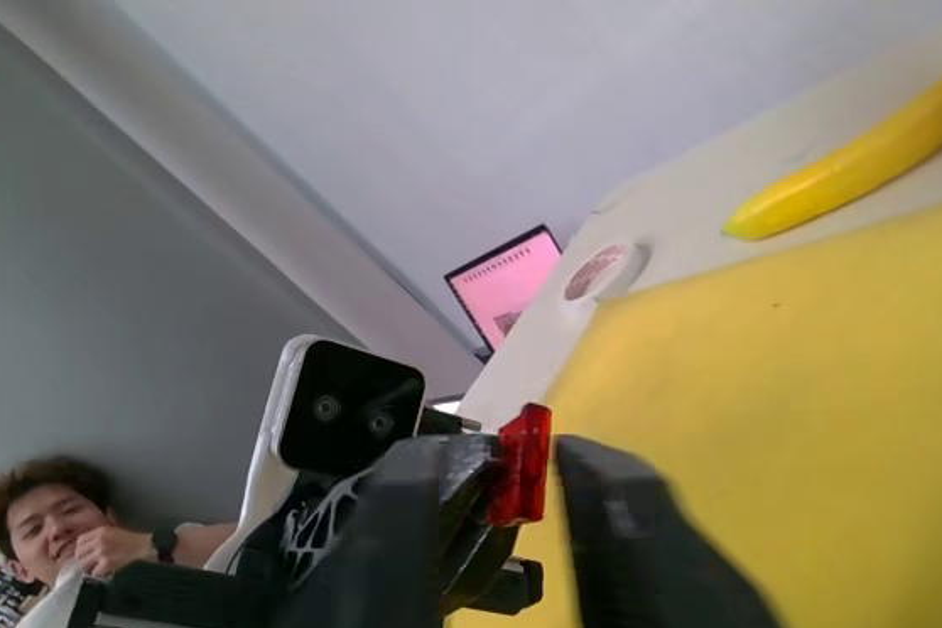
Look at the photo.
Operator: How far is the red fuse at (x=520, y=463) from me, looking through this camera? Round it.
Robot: 10 cm
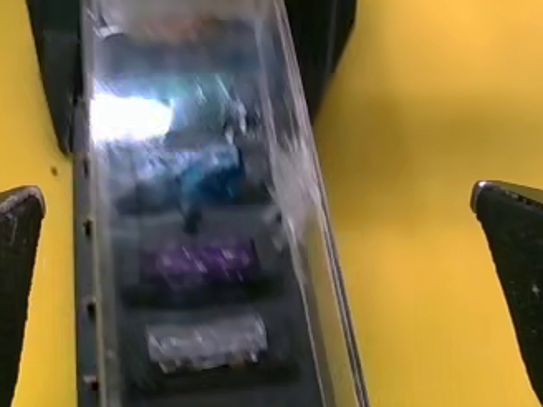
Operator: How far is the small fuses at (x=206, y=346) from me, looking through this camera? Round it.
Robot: 12 cm
